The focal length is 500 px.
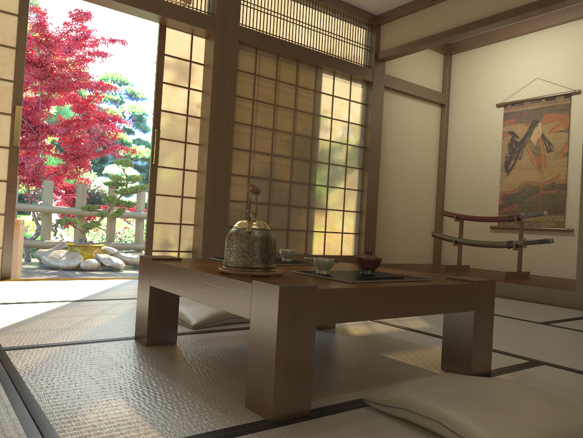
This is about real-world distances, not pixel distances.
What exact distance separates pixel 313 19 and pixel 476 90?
7.75ft

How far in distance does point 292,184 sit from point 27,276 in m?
2.71

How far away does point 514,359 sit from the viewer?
84.0 inches

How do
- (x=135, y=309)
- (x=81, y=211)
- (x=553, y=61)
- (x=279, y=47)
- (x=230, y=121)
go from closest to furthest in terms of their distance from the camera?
(x=135, y=309) < (x=230, y=121) < (x=279, y=47) < (x=553, y=61) < (x=81, y=211)

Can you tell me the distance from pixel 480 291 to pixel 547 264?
4.25 m

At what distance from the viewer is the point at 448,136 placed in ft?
21.8

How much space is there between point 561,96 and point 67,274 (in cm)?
557

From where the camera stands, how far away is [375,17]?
5.80 m

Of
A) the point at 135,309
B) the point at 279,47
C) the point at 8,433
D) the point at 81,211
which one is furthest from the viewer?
the point at 81,211

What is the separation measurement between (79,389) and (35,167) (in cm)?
583

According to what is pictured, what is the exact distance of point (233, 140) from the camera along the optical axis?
482 cm

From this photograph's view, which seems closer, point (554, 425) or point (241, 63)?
point (554, 425)

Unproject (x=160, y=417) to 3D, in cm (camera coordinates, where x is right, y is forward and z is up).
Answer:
(-33, 129, -50)

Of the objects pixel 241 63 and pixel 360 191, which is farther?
pixel 360 191

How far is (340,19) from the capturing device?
5601 millimetres

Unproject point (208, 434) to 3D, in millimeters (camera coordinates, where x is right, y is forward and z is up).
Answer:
(-197, 1201, -511)

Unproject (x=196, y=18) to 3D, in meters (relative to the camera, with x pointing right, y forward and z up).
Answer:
(-0.84, 4.47, 1.77)

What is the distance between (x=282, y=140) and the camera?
5.16 m

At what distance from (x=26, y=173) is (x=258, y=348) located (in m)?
6.29

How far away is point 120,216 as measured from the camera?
6215mm

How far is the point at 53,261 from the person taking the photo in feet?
18.1

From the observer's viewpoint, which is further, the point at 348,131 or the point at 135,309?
the point at 348,131

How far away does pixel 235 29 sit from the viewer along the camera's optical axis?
4698 mm
